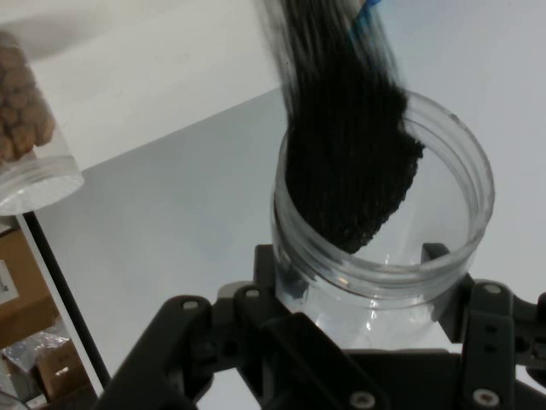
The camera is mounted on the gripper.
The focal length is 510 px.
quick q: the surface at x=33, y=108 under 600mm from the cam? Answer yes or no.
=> yes
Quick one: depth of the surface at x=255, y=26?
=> 573mm
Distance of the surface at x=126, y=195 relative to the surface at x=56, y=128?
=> 634mm
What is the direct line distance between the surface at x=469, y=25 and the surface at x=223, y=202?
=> 504mm
